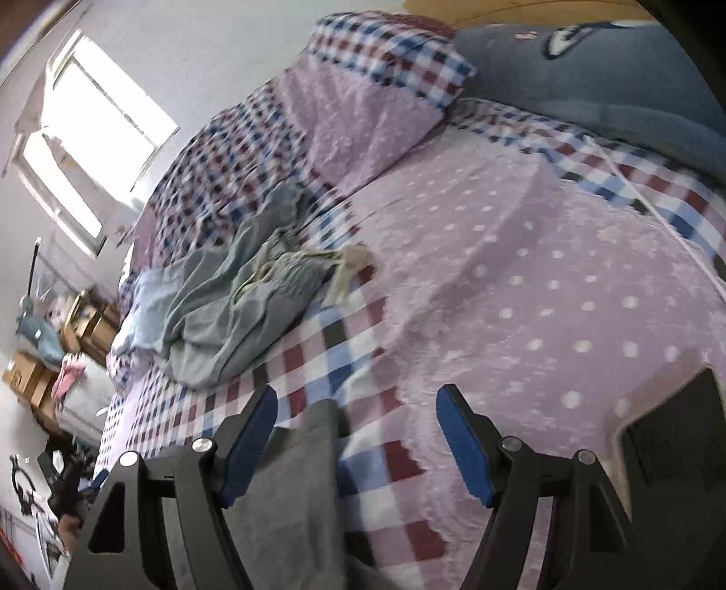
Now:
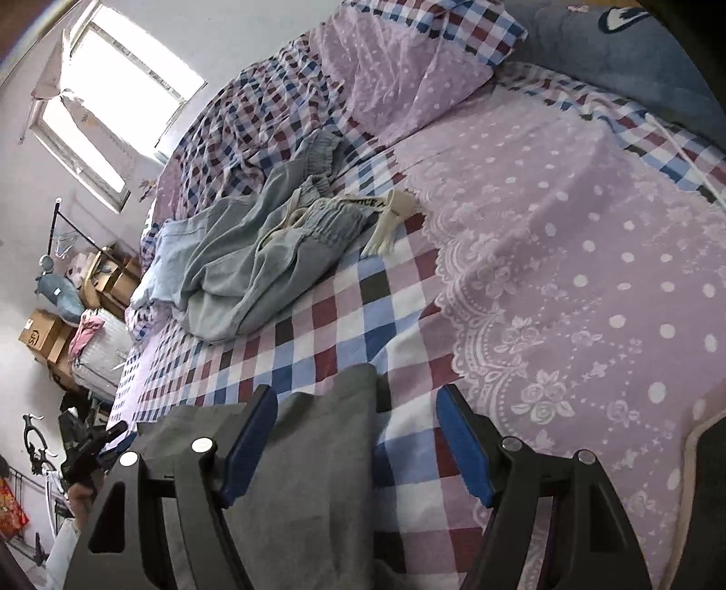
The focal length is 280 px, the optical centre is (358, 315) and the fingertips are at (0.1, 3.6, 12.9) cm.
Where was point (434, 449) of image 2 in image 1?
[385, 462]
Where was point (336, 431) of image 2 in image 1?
[308, 454]
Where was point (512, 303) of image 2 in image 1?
[445, 340]
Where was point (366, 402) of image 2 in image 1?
[330, 430]
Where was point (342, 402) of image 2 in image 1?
[312, 431]
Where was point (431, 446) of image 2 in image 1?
[383, 460]
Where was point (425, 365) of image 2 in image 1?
[376, 396]
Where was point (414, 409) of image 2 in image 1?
[368, 432]
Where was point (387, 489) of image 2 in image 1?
[348, 498]
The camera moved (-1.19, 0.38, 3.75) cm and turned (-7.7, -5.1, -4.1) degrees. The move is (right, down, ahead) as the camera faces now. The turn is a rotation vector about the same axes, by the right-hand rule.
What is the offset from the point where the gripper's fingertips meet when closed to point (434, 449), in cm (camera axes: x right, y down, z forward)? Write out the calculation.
In image 1: (385, 462)
Lens distortion: too large to triangulate
Estimated depth ≈ 11.1 cm
Right of the camera ≈ 3.4 cm
Down from the camera ≈ 6.0 cm
From the fingertips = (right, down, depth) - fingertips = (3.4, 6.0, 11.1) - (0.1, 3.6, 12.9) = (3.3, 2.4, -1.8) cm
Between the fingers? maybe
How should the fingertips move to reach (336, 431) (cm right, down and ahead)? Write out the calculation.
In image 1: (308, 454)
Lens distortion: too large to triangulate
Estimated depth ≈ 14.8 cm
Right of the camera ≈ -1.3 cm
Down from the camera ≈ 6.6 cm
From the fingertips = (right, down, depth) - fingertips = (-1.3, 6.6, 14.8) - (0.1, 3.6, 12.9) = (-1.4, 3.0, 1.9) cm
Between the fingers? no
